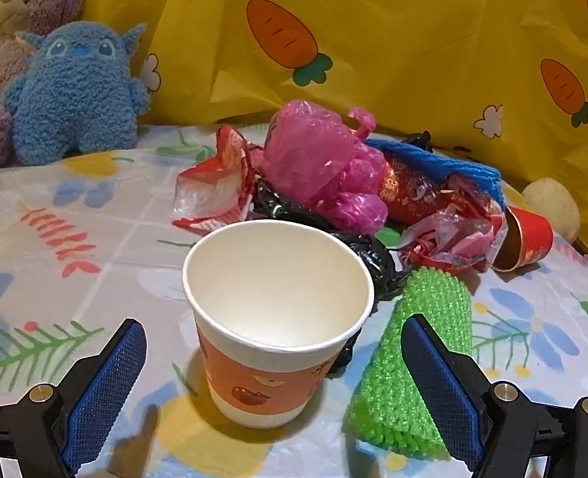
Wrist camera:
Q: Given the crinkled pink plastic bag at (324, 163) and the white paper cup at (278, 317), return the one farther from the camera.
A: the crinkled pink plastic bag
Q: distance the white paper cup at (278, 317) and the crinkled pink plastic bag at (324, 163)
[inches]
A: That's roughly 4.4in.
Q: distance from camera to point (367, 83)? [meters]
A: I'd say 0.492m.
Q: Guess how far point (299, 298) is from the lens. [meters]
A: Roughly 0.159m from the viewpoint.
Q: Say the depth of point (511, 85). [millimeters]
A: Point (511, 85) sits about 476mm away.
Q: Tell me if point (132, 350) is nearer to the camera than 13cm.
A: yes
